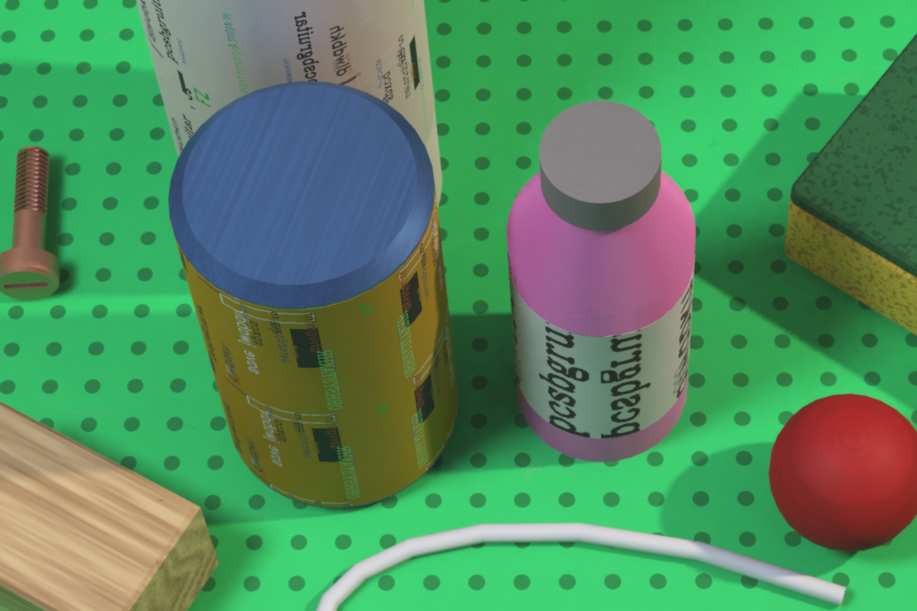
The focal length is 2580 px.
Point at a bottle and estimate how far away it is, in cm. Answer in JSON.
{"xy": [601, 286], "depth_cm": 64.8}
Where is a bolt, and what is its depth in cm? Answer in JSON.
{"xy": [27, 250], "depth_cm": 75.0}
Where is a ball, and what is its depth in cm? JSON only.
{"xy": [846, 472], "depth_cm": 67.8}
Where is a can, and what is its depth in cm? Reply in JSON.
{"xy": [319, 289], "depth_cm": 62.0}
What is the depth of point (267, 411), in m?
0.676
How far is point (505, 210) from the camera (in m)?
0.771
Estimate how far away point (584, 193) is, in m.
0.627
